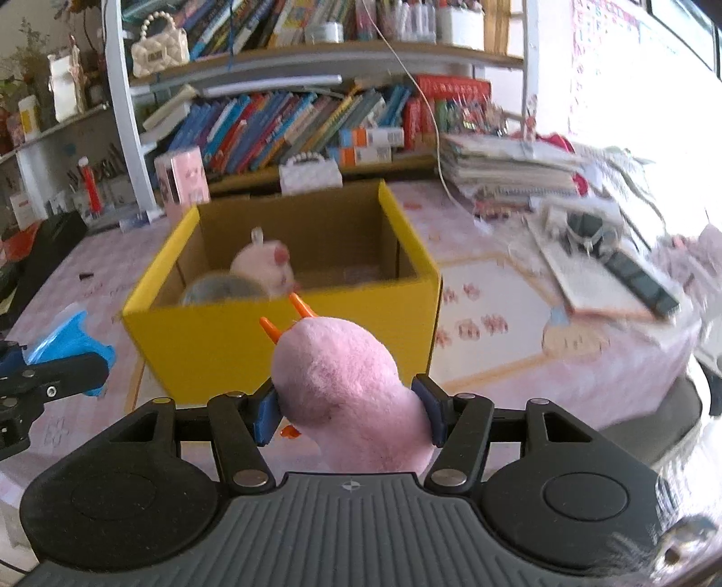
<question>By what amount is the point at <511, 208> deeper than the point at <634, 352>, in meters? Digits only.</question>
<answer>0.282</answer>
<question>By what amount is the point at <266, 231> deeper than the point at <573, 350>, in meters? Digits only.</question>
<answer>0.092</answer>
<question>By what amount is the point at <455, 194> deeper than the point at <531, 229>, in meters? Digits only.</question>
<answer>0.151</answer>
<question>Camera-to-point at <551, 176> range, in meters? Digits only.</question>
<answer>0.536</answer>
